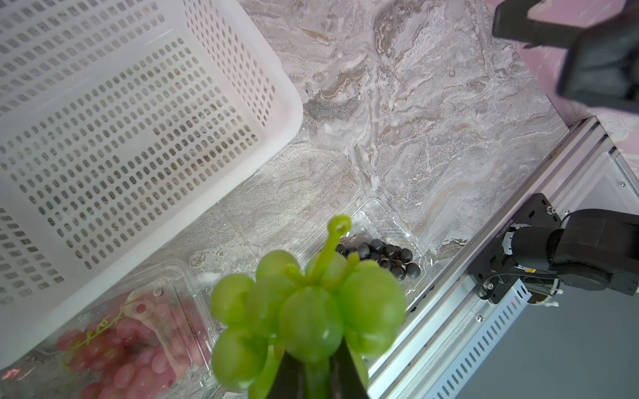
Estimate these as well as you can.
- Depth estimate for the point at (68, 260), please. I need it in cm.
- 26.9 centimetres
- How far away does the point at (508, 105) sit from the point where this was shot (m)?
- 0.410 metres
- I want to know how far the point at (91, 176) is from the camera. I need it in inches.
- 10.9 inches
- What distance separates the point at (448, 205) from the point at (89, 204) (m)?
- 0.508 metres
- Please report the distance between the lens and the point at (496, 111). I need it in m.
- 0.404 metres
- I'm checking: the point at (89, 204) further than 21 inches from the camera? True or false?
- false
